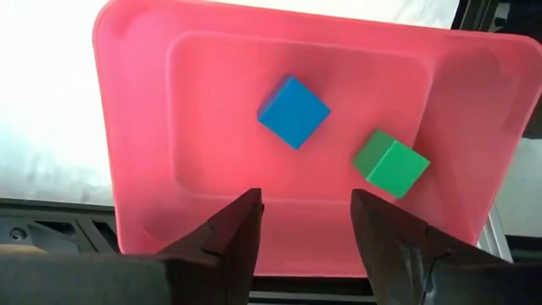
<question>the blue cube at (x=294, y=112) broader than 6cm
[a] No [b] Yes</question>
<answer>[a]</answer>
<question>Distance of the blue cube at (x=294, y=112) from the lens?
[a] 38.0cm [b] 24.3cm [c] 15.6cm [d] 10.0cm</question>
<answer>[c]</answer>
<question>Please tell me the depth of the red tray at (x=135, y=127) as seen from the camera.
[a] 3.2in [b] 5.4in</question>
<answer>[b]</answer>
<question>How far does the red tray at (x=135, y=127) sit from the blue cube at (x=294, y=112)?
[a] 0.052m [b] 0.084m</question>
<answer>[b]</answer>
